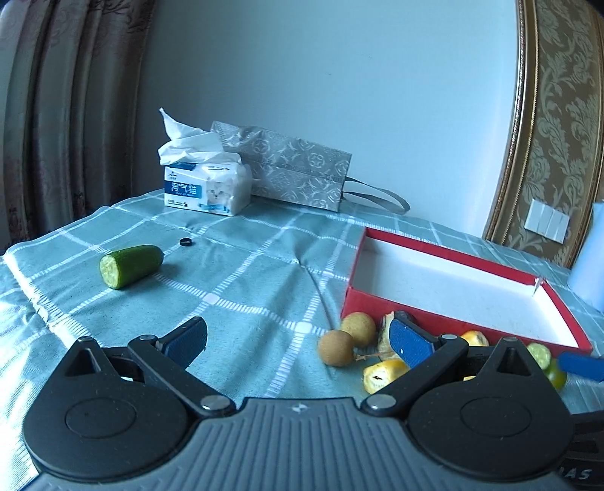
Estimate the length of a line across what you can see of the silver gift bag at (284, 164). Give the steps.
Physical size ≈ 12.3 cm
Opposite edges: (275, 199), (292, 137)
Size in the image = √((292 − 275)² + (199 − 137)²) = 64 px
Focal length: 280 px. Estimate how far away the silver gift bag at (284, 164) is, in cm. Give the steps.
Depth = focal length × physical size ÷ size in the image = 280 × 12.3 ÷ 64 = 53.8 cm
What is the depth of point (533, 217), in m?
0.597
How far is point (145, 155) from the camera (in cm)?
92.0
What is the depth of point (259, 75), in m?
0.742
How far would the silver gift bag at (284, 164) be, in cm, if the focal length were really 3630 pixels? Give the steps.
Depth = focal length × physical size ÷ size in the image = 3630 × 12.3 ÷ 64 = 697.6 cm
